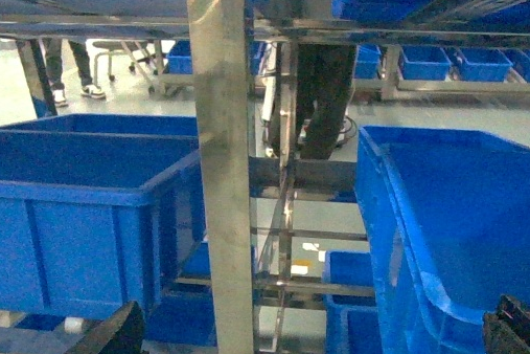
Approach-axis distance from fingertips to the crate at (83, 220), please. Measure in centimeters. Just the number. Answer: 31.9
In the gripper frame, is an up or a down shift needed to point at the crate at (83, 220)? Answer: down
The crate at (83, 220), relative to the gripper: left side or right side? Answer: left
